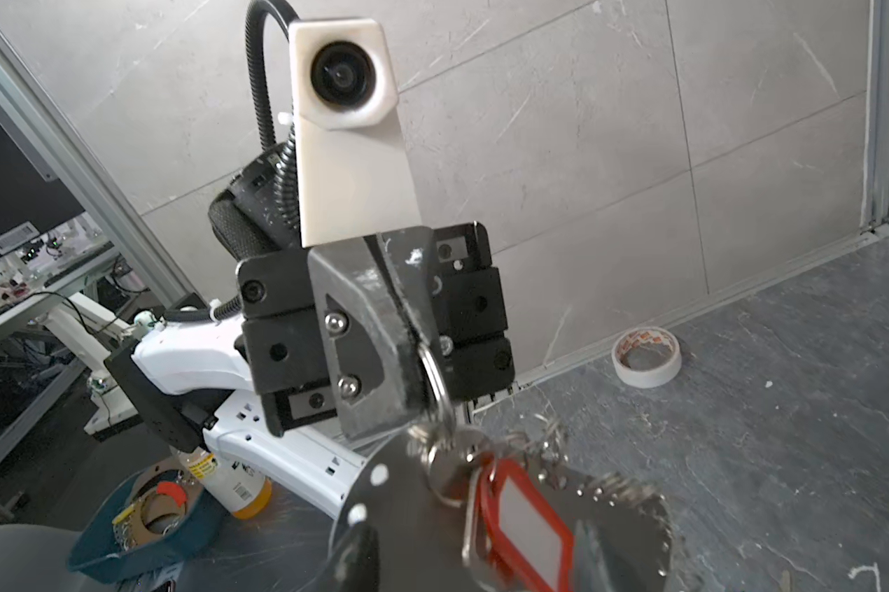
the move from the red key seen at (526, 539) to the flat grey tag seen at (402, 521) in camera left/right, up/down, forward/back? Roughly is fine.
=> left: 1 in; up: 0 in; forward: 0 in
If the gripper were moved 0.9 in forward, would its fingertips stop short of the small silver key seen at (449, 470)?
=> no
